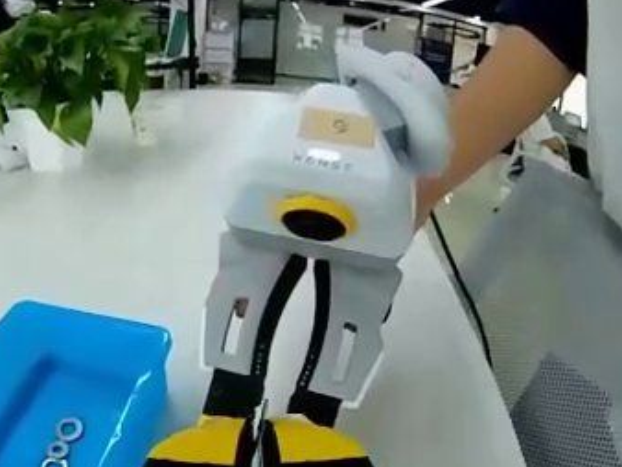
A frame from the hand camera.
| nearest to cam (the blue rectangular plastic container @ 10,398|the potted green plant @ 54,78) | the blue rectangular plastic container |
